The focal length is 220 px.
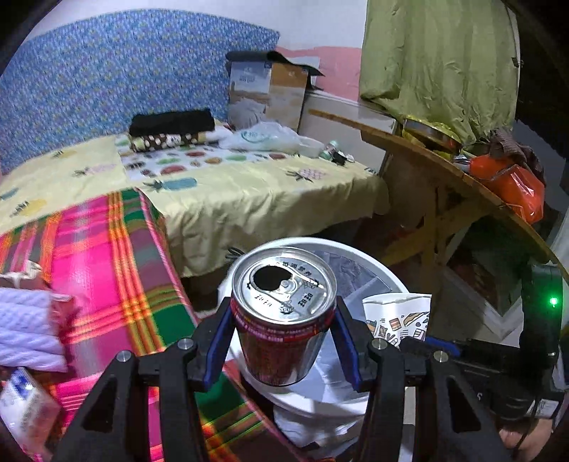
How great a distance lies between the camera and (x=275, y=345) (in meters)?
0.090

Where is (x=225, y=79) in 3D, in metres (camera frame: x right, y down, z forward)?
(-0.357, -1.074, 1.088)

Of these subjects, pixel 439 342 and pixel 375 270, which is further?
pixel 375 270

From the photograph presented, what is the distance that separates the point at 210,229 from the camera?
1.760 feet

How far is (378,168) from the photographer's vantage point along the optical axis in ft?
3.342

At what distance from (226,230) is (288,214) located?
20.8 centimetres

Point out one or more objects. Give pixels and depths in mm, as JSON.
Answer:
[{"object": "opened red aluminium drink can", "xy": [283, 313], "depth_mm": 89}]

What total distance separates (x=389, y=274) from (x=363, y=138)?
512 mm

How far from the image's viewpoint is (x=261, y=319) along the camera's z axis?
0.282 ft

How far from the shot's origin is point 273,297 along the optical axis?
3.76 inches

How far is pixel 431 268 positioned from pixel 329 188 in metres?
0.444

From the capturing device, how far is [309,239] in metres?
0.319

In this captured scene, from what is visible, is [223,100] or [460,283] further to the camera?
[223,100]

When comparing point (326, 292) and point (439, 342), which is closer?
point (326, 292)

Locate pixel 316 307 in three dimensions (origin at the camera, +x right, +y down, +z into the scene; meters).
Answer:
(0.015, 0.026, 0.091)

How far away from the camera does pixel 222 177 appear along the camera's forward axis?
652 millimetres

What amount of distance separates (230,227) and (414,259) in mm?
860

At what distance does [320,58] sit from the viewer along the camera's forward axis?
102.9 cm
